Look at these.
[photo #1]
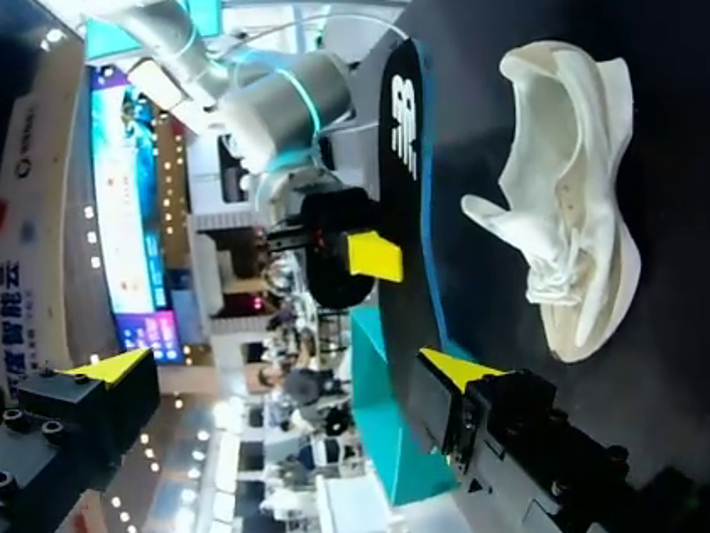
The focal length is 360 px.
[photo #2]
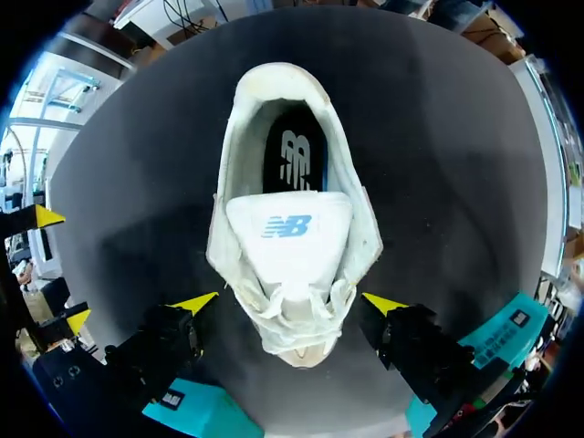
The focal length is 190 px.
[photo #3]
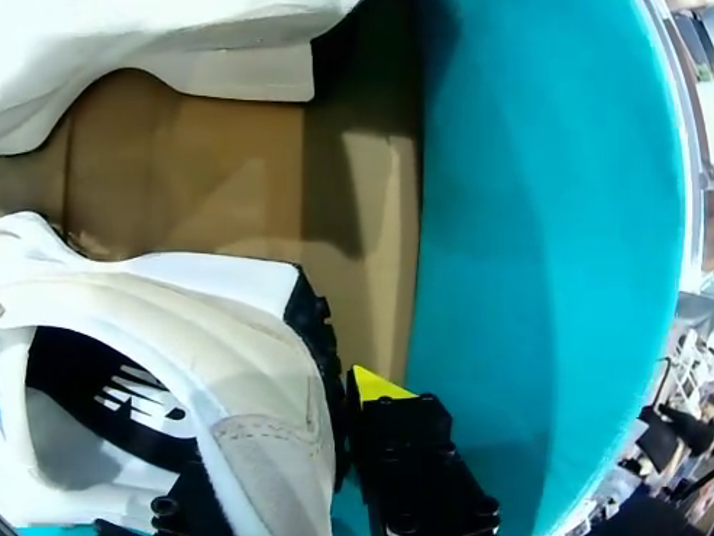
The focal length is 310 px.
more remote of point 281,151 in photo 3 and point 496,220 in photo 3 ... Point 281,151 in photo 3.
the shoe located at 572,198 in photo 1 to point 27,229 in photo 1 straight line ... 6.63 m.
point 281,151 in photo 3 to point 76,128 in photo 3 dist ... 0.13 m.
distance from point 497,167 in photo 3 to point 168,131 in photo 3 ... 0.15 m.
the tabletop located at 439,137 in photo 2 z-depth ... 0.18 m.
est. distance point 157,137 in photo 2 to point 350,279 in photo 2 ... 0.29 m.
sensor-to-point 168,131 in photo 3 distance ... 0.12 m.
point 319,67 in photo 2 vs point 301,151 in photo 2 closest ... Point 301,151 in photo 2.
